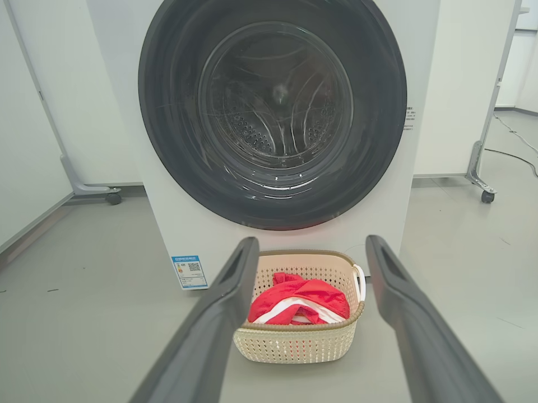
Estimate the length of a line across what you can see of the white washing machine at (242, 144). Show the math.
True size ≈ 54.1 cm
Opposite edges: (134, 144), (416, 144)
Size in pixels = 416 − 134 = 282 px
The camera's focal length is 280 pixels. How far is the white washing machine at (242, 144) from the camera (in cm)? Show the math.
Depth = focal length × true size ÷ size in pixels = 280 × 54.1 ÷ 282 = 53.7 cm
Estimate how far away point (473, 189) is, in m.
1.226
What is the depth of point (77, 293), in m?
0.711
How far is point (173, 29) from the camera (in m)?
0.416
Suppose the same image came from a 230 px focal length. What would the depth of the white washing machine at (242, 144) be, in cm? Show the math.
Depth = focal length × true size ÷ size in pixels = 230 × 54.1 ÷ 282 = 44.1 cm
